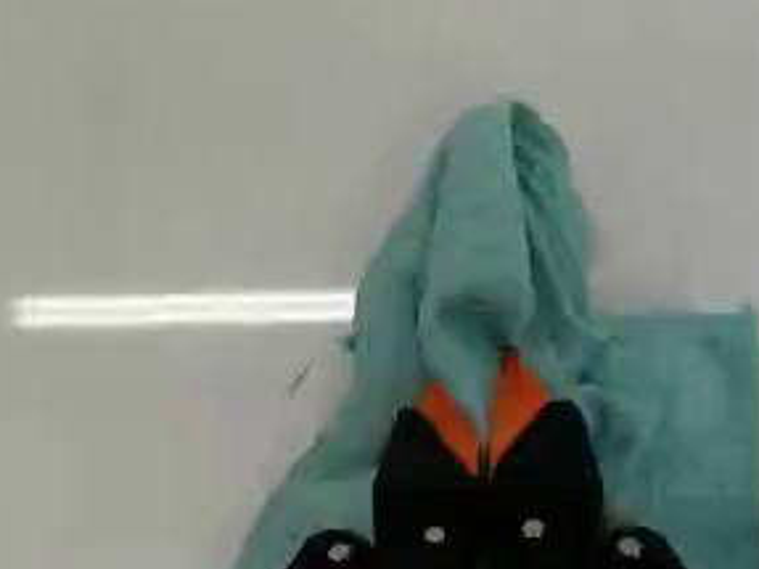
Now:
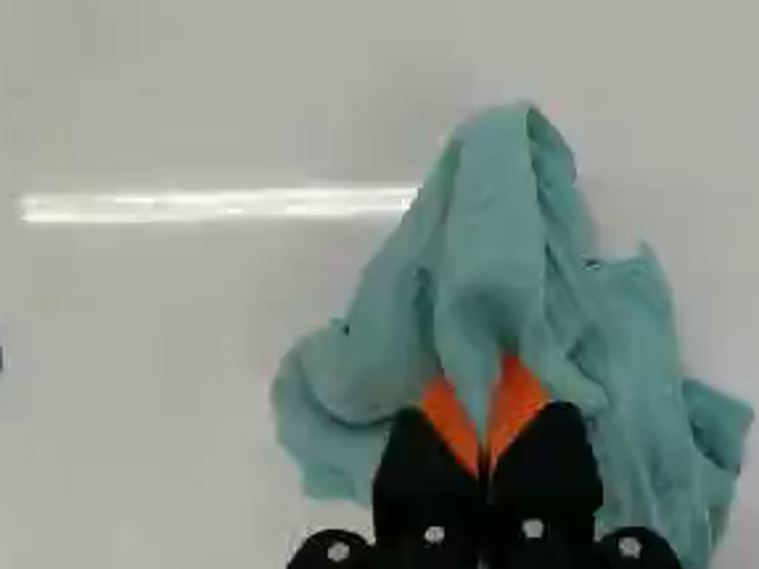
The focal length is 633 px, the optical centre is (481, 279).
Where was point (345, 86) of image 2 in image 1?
out of view
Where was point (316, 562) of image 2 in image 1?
on the gripper
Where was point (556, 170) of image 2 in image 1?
moved
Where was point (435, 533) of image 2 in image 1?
on the gripper
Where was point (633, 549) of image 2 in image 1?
on the gripper
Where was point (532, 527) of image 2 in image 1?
on the gripper
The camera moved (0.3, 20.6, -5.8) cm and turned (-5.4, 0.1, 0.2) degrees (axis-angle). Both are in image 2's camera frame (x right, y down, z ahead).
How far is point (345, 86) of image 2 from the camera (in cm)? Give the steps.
Same point in image 1: out of view, so can't triangulate
Estimated depth ≈ 27.2 cm
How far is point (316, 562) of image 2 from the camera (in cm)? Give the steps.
Same point in image 1: it moves with the camera, so can't triangulate
Estimated depth ≈ 12.1 cm
